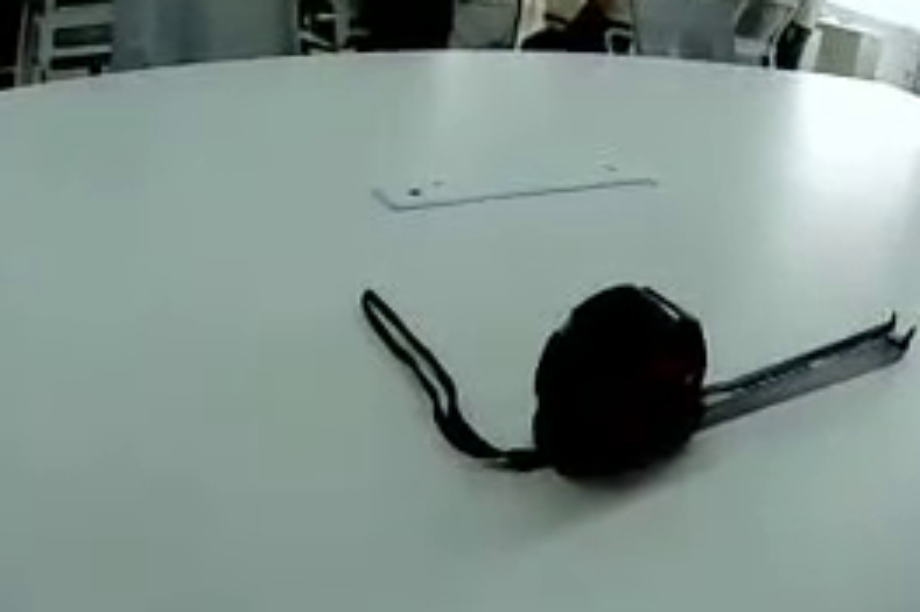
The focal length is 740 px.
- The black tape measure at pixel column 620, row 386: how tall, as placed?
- In this pose, the height of the black tape measure at pixel column 620, row 386 is 3.2 inches.
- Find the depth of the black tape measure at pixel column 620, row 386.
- The distance between the lens and the black tape measure at pixel column 620, row 386 is 12.9 inches.
